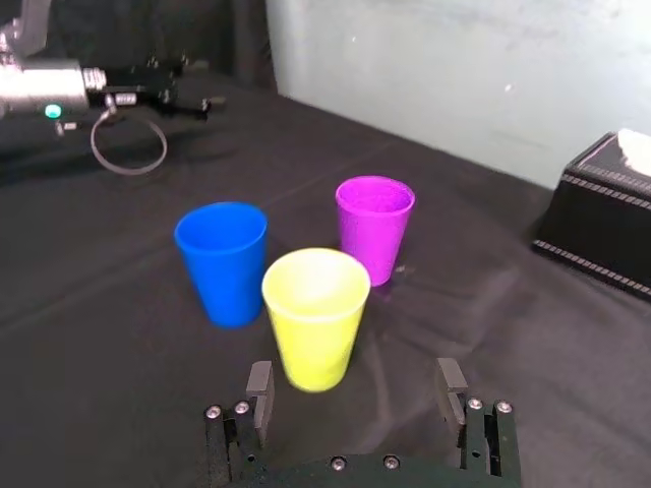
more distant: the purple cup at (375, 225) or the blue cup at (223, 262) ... the purple cup
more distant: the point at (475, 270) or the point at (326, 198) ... the point at (326, 198)
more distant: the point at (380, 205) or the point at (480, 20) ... the point at (480, 20)
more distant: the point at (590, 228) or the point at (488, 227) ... the point at (488, 227)
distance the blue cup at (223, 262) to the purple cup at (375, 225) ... 11.7 centimeters
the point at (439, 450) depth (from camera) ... 24.4 centimeters
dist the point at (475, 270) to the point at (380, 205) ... 11.1 centimeters
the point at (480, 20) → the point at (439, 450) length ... 76.8 centimeters
